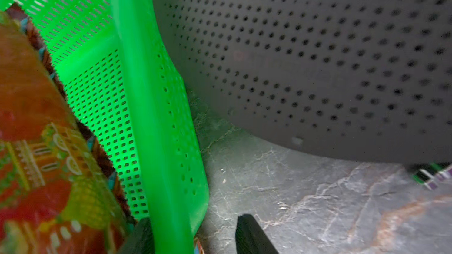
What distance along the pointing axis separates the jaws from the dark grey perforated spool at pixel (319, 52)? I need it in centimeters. 2.1 cm
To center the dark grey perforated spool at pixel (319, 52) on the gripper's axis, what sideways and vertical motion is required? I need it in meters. 0.048 m right; 0.074 m up
